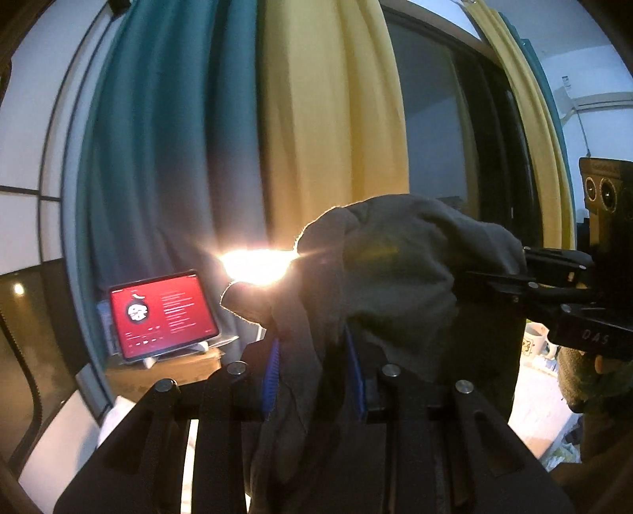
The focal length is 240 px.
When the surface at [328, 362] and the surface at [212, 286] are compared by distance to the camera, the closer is the surface at [328, 362].
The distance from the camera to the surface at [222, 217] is fifty-two centimetres.
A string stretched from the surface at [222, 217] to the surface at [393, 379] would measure fifty-three centimetres.
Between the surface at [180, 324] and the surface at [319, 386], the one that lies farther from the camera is the surface at [180, 324].
